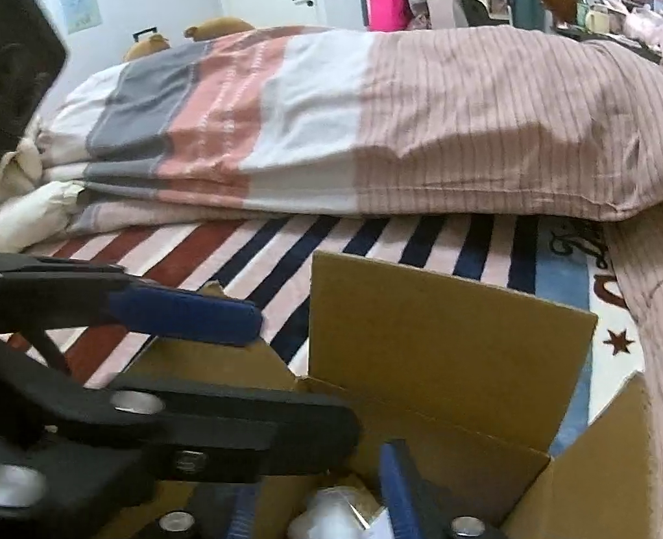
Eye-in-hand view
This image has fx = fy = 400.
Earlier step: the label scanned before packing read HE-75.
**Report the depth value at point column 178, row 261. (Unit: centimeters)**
The camera is 52.5 cm from point column 178, row 261.

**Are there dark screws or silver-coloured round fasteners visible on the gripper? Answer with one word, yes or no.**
Yes

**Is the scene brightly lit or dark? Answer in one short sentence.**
The scene is brightly lit.

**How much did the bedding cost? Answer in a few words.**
Can't tell from the photo.

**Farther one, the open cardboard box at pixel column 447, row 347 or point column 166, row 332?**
It's the open cardboard box at pixel column 447, row 347.

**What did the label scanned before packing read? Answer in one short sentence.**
The label read HE-75.

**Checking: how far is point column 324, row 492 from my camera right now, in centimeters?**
That's 21.9 cm.

